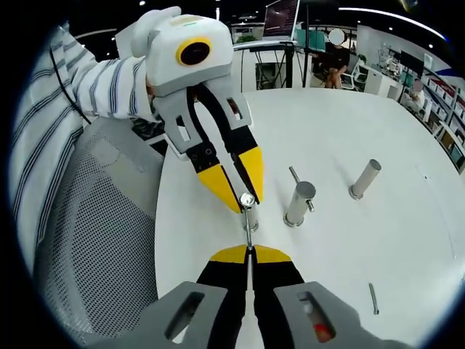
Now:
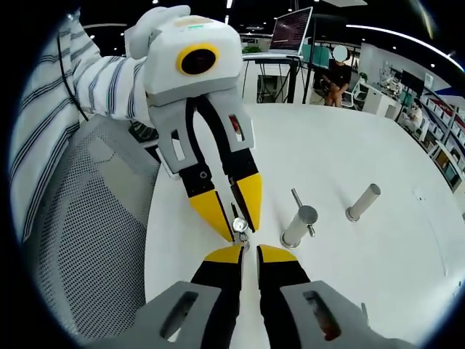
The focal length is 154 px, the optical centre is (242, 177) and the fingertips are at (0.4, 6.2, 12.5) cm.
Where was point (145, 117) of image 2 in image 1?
[147, 112]
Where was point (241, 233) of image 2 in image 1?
[249, 207]
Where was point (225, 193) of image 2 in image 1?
[230, 169]
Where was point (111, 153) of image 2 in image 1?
[117, 152]
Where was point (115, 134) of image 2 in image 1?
[118, 134]
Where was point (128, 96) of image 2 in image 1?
[129, 94]
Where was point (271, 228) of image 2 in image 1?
[275, 207]
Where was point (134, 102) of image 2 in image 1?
[135, 99]
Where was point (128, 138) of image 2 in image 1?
[132, 136]
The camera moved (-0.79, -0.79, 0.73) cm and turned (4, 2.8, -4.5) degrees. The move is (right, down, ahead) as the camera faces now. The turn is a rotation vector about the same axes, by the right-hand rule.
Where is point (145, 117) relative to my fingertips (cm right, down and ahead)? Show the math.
In image 1: (147, 112)
Lens distortion: too large to triangulate
Depth by eye ≈ 17.0 cm
Right of the camera ≈ -13.3 cm
Down from the camera ≈ -8.3 cm
Offset = (right, down, depth) − fingertips = (-13.3, -8.3, 17.0) − (0.4, 6.2, 12.5) = (-13.7, -14.5, 4.5) cm
Would the fingertips close on that exact spot? no
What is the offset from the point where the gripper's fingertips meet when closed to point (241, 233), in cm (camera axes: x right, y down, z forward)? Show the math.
In image 1: (249, 207)
Lens distortion: too large to triangulate
Depth by eye ≈ 12.2 cm
Right of the camera ≈ 0.0 cm
Down from the camera ≈ 4.6 cm
Offset = (right, down, depth) − fingertips = (0.0, 4.6, 12.2) − (0.4, 6.2, 12.5) = (-0.4, -1.6, -0.3) cm
Would the fingertips close on that exact spot? maybe
